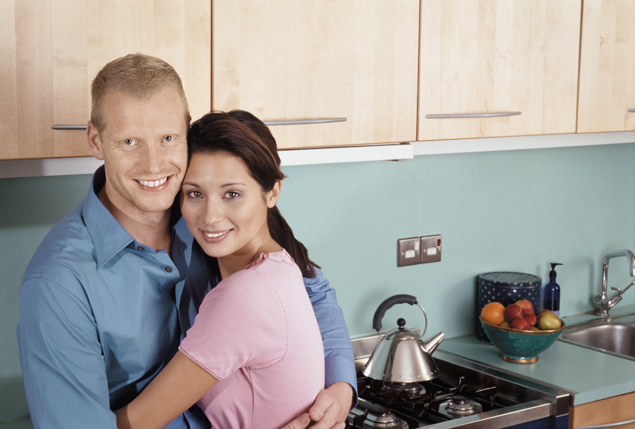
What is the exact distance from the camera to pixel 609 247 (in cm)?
292

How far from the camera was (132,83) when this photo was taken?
3.89ft

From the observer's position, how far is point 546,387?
200cm

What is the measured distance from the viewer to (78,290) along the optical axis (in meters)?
1.15

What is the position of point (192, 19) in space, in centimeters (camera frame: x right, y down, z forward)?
(-26, -41, 142)

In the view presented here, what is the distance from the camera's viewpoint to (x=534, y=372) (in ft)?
6.95

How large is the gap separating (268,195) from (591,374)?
4.36 feet

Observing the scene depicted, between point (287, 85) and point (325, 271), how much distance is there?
0.81m

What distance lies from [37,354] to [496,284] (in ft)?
5.70

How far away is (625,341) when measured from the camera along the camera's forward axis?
2678mm

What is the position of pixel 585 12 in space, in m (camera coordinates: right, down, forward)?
(0.82, -0.62, 2.07)

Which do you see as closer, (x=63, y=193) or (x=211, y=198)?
(x=211, y=198)

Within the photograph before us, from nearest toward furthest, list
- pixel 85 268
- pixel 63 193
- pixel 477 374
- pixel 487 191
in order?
pixel 85 268 < pixel 63 193 < pixel 477 374 < pixel 487 191

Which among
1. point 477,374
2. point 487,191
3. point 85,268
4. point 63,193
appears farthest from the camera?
point 487,191

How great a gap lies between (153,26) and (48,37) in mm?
208

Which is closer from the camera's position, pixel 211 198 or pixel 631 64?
pixel 211 198

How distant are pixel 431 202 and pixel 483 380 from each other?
2.12 ft

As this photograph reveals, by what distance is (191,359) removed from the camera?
1149 mm

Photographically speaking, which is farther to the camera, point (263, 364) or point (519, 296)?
point (519, 296)

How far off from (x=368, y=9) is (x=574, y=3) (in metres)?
0.76

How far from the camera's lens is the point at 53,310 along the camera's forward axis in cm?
110

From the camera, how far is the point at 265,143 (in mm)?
1323

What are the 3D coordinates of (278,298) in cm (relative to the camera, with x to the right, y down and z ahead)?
(-7, 15, 120)
